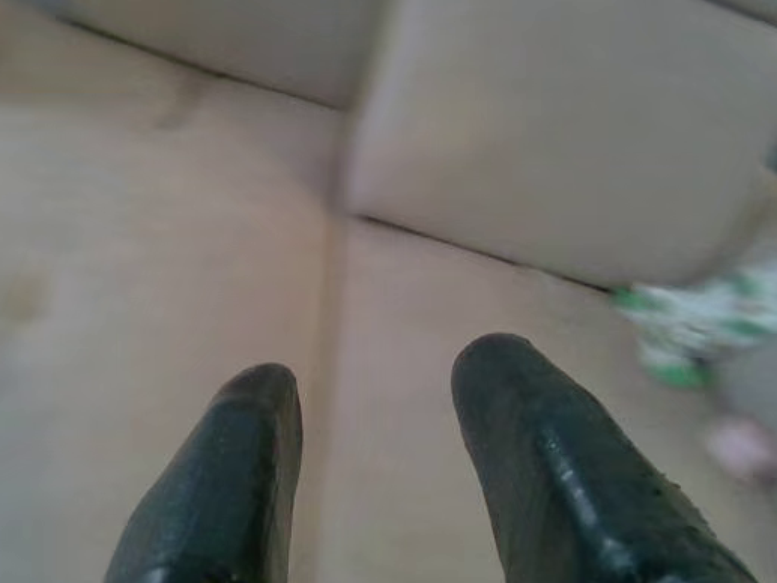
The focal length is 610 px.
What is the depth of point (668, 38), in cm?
82.1
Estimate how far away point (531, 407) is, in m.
0.074
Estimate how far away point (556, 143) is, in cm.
83.9
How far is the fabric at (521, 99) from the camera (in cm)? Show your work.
Real size ≈ 56.3 cm
Endpoints: (379, 55), (755, 171)
Size in pixels = √((755 - 379)² + (171 - 55)²) = 393 px
Distance = focal length × real size / size in pixels = 610 × 56.3 / 393 = 87.4 cm
